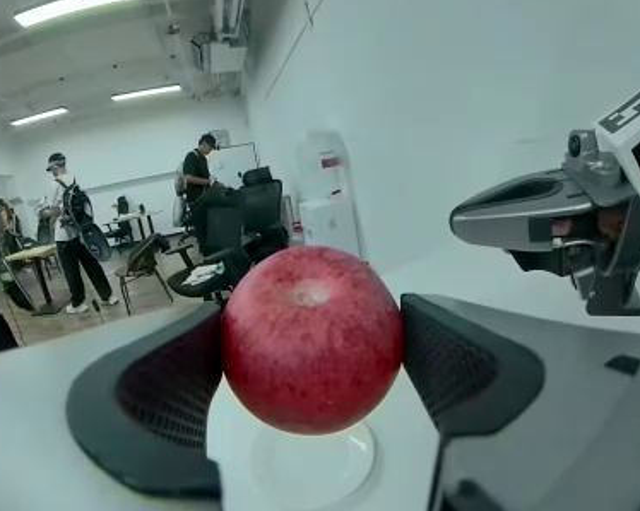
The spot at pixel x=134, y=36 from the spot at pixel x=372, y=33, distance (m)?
3.63
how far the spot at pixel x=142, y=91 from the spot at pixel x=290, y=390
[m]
4.93
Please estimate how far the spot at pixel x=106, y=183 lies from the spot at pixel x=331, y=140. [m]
4.92
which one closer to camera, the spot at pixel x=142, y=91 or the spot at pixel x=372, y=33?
spot at pixel x=372, y=33
